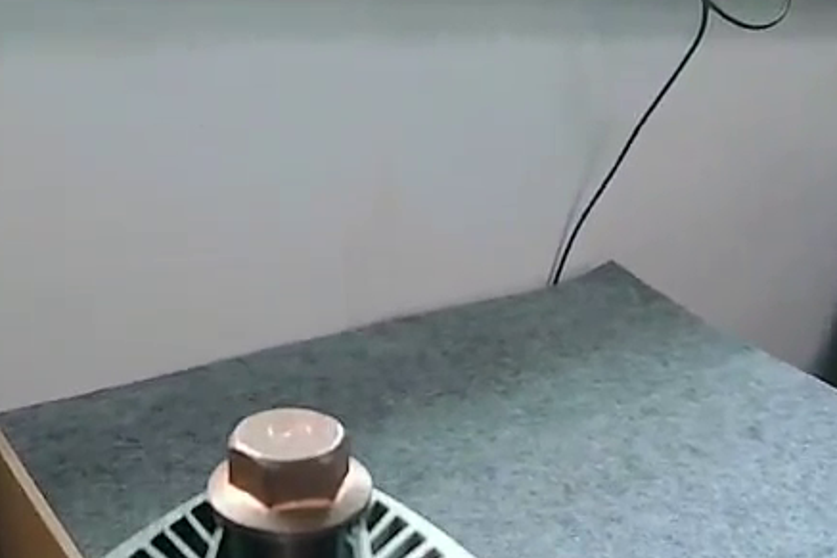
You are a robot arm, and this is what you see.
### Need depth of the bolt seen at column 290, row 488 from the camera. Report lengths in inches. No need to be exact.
4 in

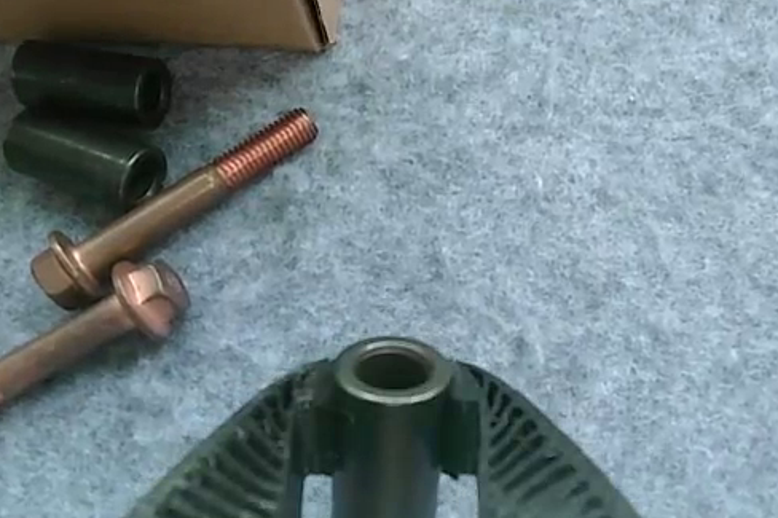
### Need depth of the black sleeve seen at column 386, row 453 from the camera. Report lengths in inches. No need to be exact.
4 in

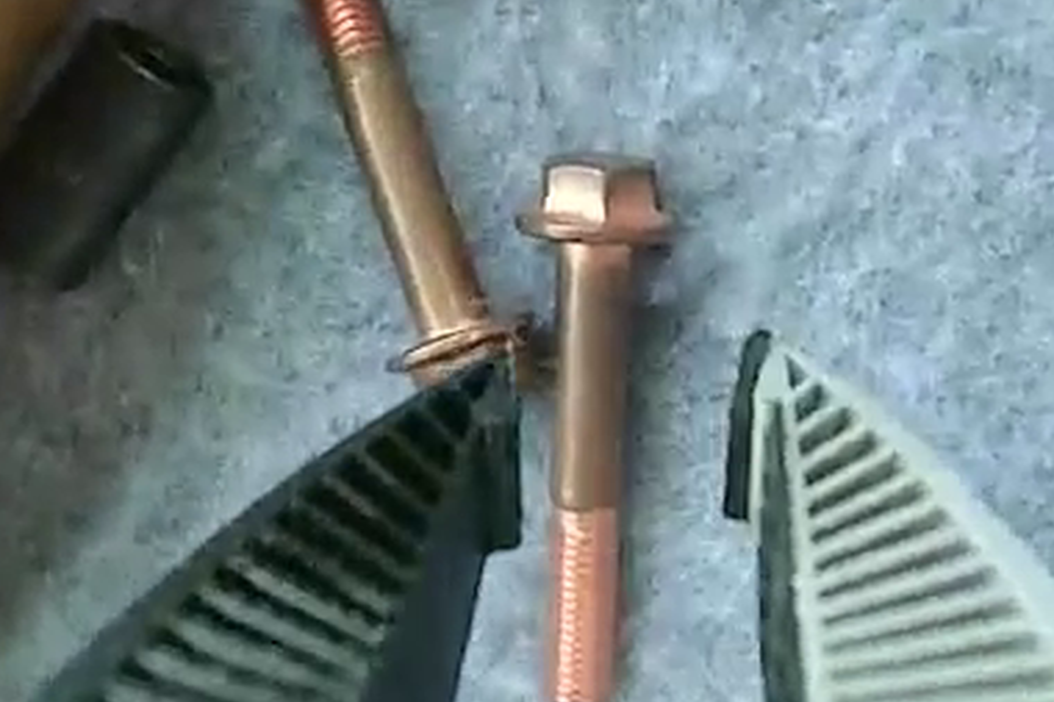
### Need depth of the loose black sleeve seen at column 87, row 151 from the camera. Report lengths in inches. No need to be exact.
6 in

